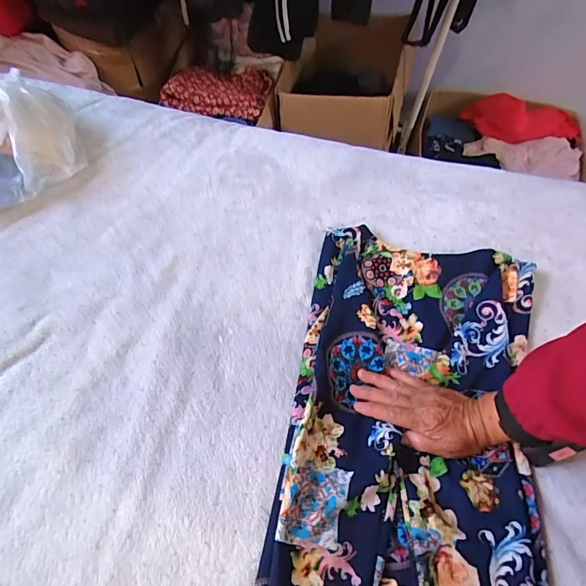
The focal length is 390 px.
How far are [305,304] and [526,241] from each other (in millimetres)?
337

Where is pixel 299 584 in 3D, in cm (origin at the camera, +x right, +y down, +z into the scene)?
(0.6, 29.1, 38.1)

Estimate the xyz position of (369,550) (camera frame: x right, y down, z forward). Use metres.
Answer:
(0.078, 0.269, 0.406)

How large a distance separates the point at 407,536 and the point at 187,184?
569 mm

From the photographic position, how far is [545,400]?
38.8 cm

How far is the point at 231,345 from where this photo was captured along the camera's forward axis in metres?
0.521

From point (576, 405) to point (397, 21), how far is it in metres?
1.276

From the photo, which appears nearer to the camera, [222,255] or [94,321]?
[94,321]

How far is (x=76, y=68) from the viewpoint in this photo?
944 millimetres

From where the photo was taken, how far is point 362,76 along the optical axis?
1339 mm

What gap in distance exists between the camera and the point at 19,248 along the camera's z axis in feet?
1.839

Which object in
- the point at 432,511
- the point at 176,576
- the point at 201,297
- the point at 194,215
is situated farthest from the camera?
the point at 194,215

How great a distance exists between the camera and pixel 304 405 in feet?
1.553

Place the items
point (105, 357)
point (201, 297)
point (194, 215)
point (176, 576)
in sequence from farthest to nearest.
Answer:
point (194, 215) → point (201, 297) → point (105, 357) → point (176, 576)

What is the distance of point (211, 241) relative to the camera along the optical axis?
59.2 centimetres

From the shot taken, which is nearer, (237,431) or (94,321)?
(237,431)

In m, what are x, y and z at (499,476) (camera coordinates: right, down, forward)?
(0.232, 0.210, 0.458)

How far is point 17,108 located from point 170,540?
0.622 metres

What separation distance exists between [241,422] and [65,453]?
21.0 cm

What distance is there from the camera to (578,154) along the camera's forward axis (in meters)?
1.249

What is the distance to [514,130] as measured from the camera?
1.269 meters

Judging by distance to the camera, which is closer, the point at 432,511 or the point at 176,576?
the point at 176,576

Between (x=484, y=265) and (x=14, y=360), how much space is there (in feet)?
2.142
